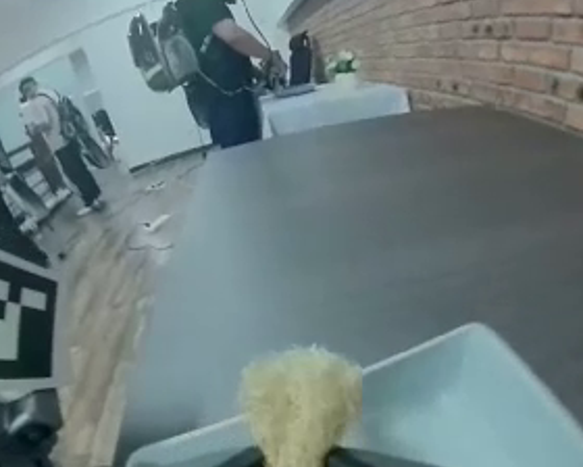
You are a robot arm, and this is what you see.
Question: Check whether the pan near (x=502, y=407) lies at a greater depth than the surface at (x=96, y=253). Write 1 for yes and 0 for no.
Answer: 0

Question: Tell me: the scrubber near (x=296, y=415) or the surface at (x=521, y=413), which is nearer the camera?
Answer: the scrubber near (x=296, y=415)

Question: Taking depth into account, what's the distance between the pan near (x=502, y=407) and the surface at (x=284, y=351), in centimeters?
Answer: 14.5 centimetres

Question: Depth reading at the surface at (x=319, y=432), in centimeters?
Answer: 9.1 centimetres

Question: Along the viewing direction, how far away is the surface at (x=284, y=351), in centimeters?
Answer: 21.4 centimetres

Question: I need to know: is the surface at (x=150, y=244) over 100 centimetres from the camera? Write 1 for yes and 0 for no.
Answer: 1

